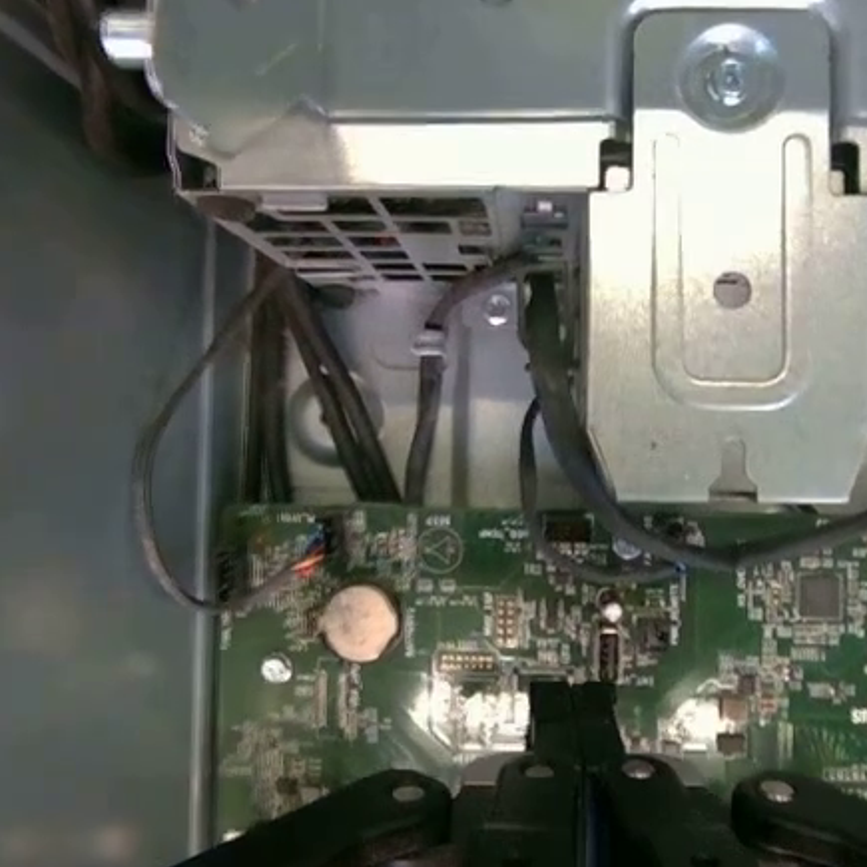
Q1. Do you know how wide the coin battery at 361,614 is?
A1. 2.1 centimetres

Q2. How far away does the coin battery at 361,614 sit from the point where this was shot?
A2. 20.8 centimetres

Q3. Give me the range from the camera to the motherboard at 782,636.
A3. 21.1 centimetres

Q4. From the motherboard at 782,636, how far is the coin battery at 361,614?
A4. 11.2 centimetres

